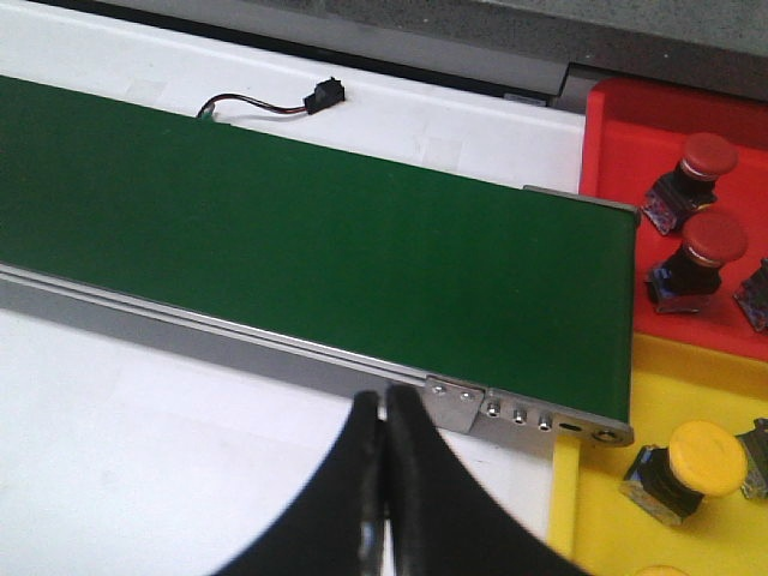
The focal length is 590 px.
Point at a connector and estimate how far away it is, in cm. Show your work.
Position in the image: (329, 93)
Edges: (305, 105), (342, 86)
Size in the image = sqrt((342 - 305)^2 + (105 - 86)^2) = 42 px
True size: about 3.9 cm
Distance from the camera = focal length * true size / size in the image = 590 * 3.9 / 42 = 54.8 cm
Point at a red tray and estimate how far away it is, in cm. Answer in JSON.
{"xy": [641, 120], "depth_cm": 53.0}
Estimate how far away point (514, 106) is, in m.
0.551
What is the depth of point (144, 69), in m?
0.566
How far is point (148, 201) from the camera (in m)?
0.387
